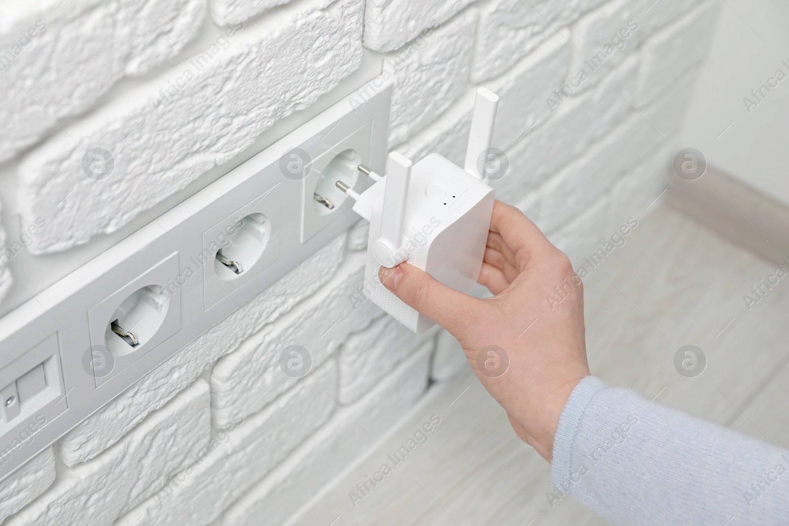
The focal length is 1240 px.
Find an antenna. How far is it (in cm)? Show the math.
Location: (394, 212)
Edges: (387, 266), (400, 154)
Span in pixels = √((400 − 387)² + (266 − 154)²) = 113 px
Physical span ≈ 5.5 cm
Depth = focal length × physical span ÷ span in pixels = 1240 × 5.5 ÷ 113 = 60.4 cm
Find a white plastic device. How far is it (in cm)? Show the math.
Location: (431, 216)
Edges: (386, 311), (490, 93)
Span in pixels = √((490 − 386)² + (311 − 93)²) = 242 px
Physical span ≈ 12.3 cm
Depth = focal length × physical span ÷ span in pixels = 1240 × 12.3 ÷ 242 = 63.0 cm
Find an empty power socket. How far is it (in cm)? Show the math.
Location: (135, 319)
Edges: (94, 378), (177, 255)
Span in pixels = √((177 − 94)² + (378 − 255)²) = 148 px
Physical span ≈ 7.1 cm
Depth = focal length × physical span ÷ span in pixels = 1240 × 7.1 ÷ 148 = 59.5 cm
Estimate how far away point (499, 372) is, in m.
0.63
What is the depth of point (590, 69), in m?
0.83
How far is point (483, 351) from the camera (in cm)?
62.9
